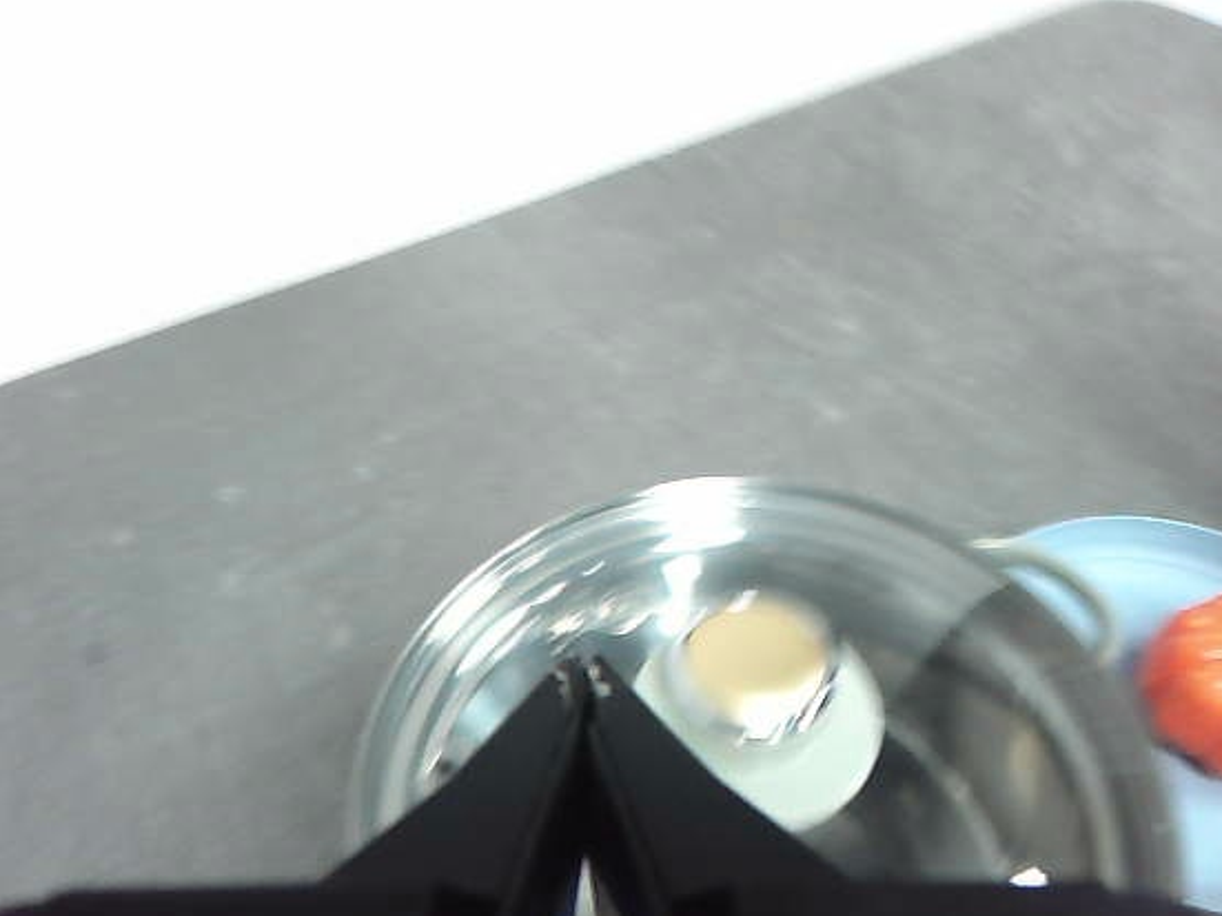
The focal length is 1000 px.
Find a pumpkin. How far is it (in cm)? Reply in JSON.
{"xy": [1216, 686], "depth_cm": 40.4}
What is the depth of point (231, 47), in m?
0.651
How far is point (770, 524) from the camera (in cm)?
39.1
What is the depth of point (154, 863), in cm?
45.3
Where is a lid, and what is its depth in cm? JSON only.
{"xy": [744, 662], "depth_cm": 27.0}
